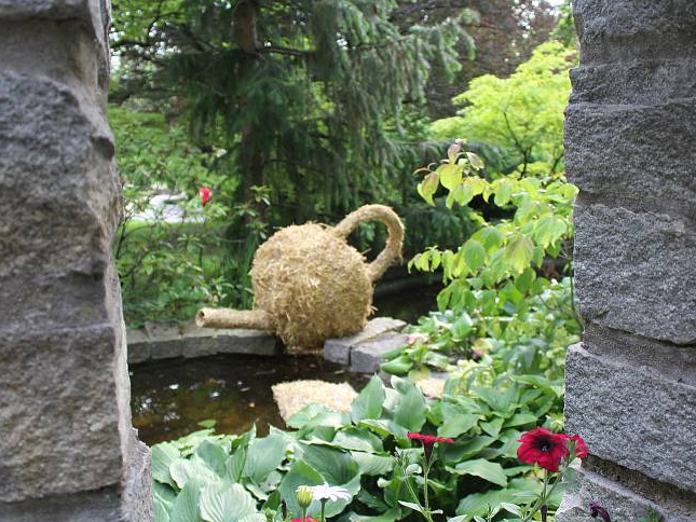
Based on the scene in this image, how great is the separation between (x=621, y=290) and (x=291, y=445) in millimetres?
1429

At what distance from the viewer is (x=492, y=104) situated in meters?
5.99

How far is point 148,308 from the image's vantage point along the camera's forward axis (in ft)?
19.4

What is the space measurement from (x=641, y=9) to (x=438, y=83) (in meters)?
9.87

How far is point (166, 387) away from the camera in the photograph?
4888 mm

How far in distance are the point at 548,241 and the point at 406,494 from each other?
3.37 feet

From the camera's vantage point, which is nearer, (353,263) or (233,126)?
(353,263)

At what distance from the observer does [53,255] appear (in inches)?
34.3

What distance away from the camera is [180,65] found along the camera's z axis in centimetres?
701

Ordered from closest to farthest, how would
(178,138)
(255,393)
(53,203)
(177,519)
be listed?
(53,203) → (177,519) → (255,393) → (178,138)

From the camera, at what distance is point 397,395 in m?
2.92

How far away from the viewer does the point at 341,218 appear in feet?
26.3

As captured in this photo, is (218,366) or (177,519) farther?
(218,366)

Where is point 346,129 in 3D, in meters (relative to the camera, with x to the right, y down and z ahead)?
(-0.01, -1.30, 7.28)

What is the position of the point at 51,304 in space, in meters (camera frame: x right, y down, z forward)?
(-0.35, 0.05, 0.88)

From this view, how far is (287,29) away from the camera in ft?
23.4

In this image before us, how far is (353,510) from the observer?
2.27 meters

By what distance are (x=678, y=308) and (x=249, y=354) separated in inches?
173

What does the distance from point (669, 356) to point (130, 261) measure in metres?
5.36

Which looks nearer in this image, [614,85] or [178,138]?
[614,85]

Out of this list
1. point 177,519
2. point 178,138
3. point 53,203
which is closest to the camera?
point 53,203

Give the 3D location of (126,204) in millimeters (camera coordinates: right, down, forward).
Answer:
(-1759, -451, 5873)

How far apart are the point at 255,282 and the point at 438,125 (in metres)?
2.56
